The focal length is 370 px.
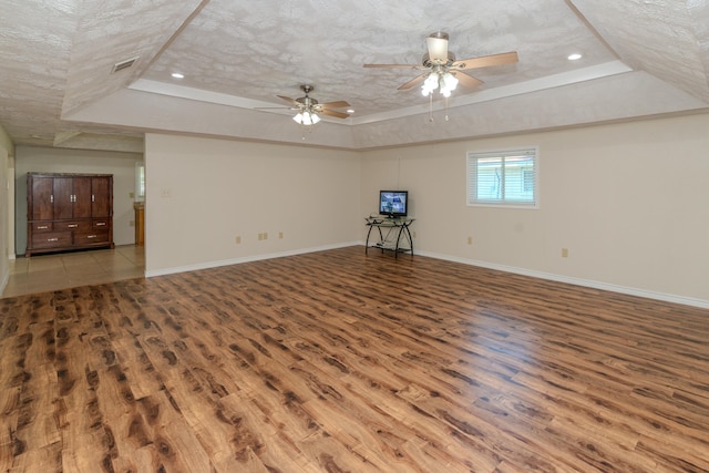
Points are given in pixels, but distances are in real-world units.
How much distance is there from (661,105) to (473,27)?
8.29 ft

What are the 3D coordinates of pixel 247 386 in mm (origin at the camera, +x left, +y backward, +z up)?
(746, -2551, -1044)

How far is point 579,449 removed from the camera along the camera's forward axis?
1.94m

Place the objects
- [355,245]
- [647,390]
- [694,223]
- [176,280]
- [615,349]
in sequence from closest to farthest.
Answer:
1. [647,390]
2. [615,349]
3. [694,223]
4. [176,280]
5. [355,245]

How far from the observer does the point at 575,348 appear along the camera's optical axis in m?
3.15

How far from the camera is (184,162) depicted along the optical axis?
19.7 ft

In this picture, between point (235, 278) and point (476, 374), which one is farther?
point (235, 278)

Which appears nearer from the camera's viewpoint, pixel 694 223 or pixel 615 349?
pixel 615 349

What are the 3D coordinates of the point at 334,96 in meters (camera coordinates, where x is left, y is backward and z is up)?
(0.29, -5.22, 1.99)

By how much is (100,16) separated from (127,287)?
4.04 m

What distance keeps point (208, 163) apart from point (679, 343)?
658 centimetres

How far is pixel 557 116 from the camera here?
189 inches

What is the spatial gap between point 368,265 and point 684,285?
14.2 ft

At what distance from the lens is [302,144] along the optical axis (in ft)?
22.9

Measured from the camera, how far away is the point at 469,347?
10.4 feet

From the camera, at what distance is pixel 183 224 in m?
6.09

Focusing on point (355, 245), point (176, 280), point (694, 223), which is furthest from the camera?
point (355, 245)

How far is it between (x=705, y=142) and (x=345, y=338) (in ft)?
15.4

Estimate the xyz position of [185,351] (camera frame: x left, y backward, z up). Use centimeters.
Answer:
(143, -308, -97)

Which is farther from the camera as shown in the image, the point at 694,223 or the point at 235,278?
the point at 235,278

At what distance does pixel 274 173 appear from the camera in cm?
715

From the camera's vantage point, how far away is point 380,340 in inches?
131

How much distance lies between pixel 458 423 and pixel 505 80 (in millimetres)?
4153
